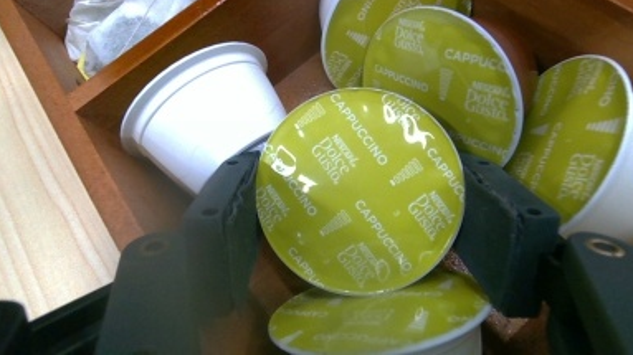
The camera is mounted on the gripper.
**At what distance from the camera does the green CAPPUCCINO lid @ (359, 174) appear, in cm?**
Approx. 7.9cm.

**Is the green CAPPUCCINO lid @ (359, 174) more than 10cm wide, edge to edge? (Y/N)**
N.

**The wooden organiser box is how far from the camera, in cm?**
Approx. 9.4cm.

